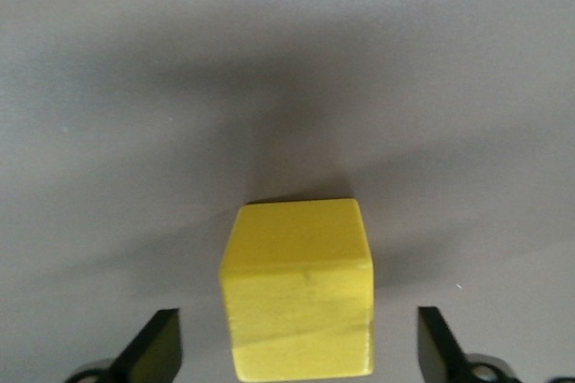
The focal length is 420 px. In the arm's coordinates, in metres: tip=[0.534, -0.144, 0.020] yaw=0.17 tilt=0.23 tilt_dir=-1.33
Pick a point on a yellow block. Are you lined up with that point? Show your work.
Yellow block: pixel (296, 266)
Where the gripper would land: (299, 316)
Offset right in the image ≈ 0.001 m
Offset up in the image ≈ 0.036 m
Image right, in the arm's axes = (cos(yaw), sin(yaw)) = (cos(0.17), sin(0.17)) = (0.986, 0.169)
Image up, in the arm's axes = (-sin(yaw), cos(yaw)) = (-0.169, 0.986)
Move = offset right × image right + offset up × image up = 0.001 × (0.986, 0.169) + 0.036 × (-0.169, 0.986) = (-0.005, 0.036) m
Goal = tip + move = (0.534, -0.144) + (-0.005, 0.036) = (0.529, -0.108) m
Distance to move = √((-0.005)² + 0.036²) = 0.036 m
Lined up (within 0.02 m)? 0.036 ≥ 0.02, so no
